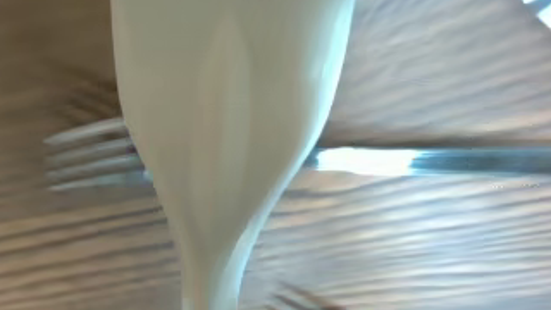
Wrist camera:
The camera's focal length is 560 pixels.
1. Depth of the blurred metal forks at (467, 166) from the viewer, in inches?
7.4 in.
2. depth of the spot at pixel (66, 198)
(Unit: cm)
18.6 cm.
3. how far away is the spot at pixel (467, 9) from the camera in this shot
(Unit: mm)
167 mm.
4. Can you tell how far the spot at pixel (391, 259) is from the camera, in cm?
20.4 cm.
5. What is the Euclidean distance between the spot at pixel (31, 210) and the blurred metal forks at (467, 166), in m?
0.148 m.
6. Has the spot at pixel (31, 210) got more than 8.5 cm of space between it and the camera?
Yes.
